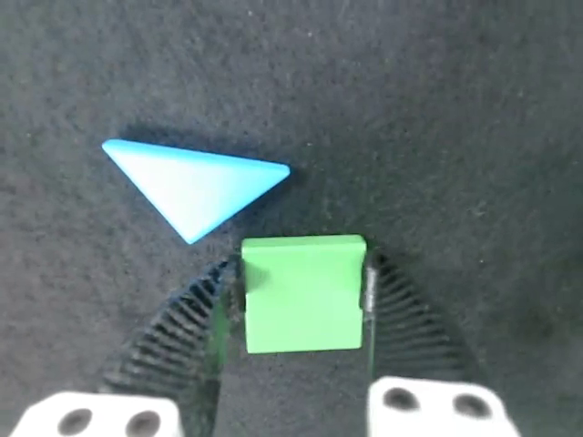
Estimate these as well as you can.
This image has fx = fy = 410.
1. How far is the green square near (302,295) from the blue triangle near (196,187)?
4.2 cm
2. Distance of the blue triangle near (196,187) from the lens?
10.7 cm
3. What is the depth value of the green square near (302,295)?
11.6 cm
4. Is the distance from the camera to the surface at (552,409) smaller than the distance from the camera to the surface at (478,110)?
no
5. please estimate depth for the surface at (253,418)
14.5 cm
